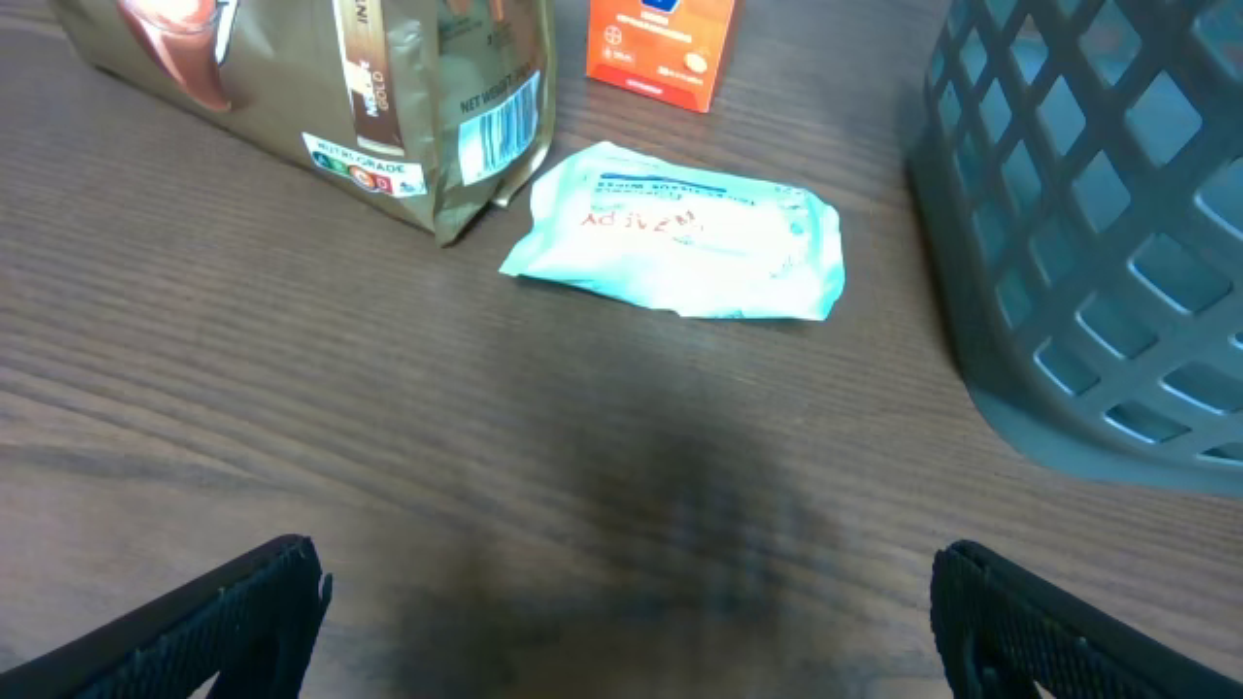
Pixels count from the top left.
Q1. Tell me how far it is between the orange box at [657, 41] and the light blue packet at [702, 243]. Give it in metres. Reply in plain English.
A1. The distance of the orange box at [657, 41] from the light blue packet at [702, 243] is about 0.129 m.

Q2. Give me the depth of the orange box. Give it in metres. Reply in plain English.
A2. The orange box lies at roughly 0.302 m from the camera.

Q3. Verify: width of the light blue packet > 0.04 m?
A3. yes

Q4. wondering how long the light blue packet is
Give it in metres. Reply in plain English.
A4. At full length, the light blue packet measures close to 0.127 m.

